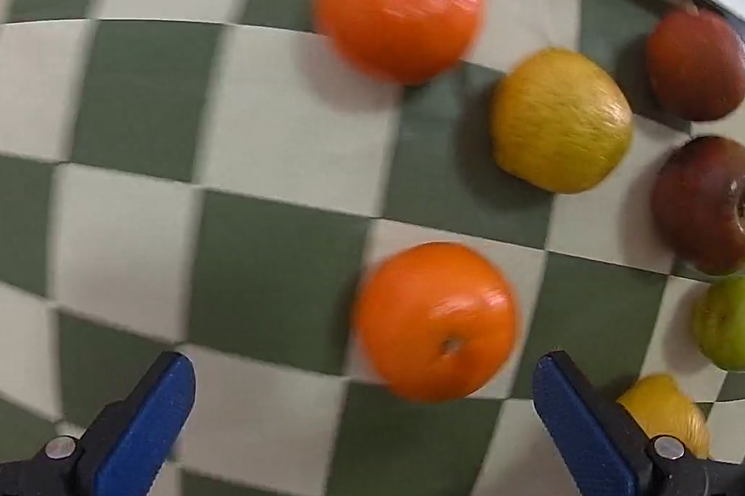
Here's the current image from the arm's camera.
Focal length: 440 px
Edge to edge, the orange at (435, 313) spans 6.5 cm.
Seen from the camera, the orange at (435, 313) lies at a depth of 16.5 cm.
